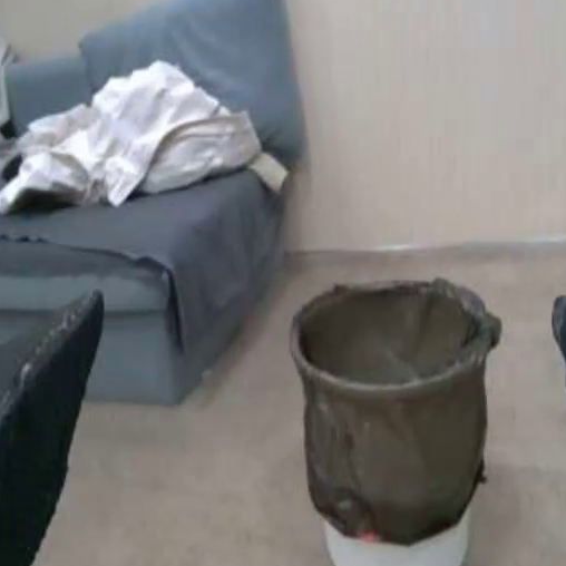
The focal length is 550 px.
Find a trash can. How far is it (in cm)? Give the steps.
Pixel: (394, 436)
Opposite edges: (305, 441), (484, 441)
Size in the image = 484 - 305 = 179 px
Physical size ≈ 20.7 cm
Distance from the camera = focal length × physical size / size in the image = 550 × 20.7 / 179 = 63.6 cm
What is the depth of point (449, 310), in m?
0.727
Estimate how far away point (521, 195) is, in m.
1.533
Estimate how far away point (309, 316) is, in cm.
73.9
